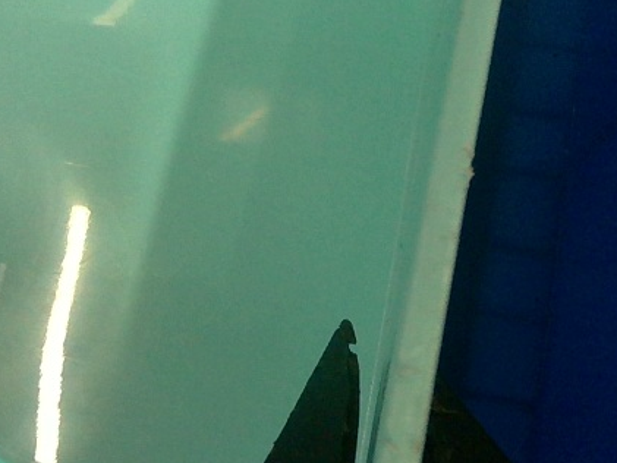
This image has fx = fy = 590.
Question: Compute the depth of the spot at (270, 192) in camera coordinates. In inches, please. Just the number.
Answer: 6.2

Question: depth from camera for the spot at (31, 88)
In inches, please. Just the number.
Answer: 6.7

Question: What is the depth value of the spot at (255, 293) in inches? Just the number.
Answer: 6.1

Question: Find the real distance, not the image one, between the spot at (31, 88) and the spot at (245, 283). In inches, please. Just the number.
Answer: 3.3

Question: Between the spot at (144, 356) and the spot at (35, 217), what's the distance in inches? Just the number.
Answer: 2.0

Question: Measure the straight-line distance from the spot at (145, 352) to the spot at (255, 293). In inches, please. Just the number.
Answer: 1.3

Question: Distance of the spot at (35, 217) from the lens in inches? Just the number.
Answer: 6.5

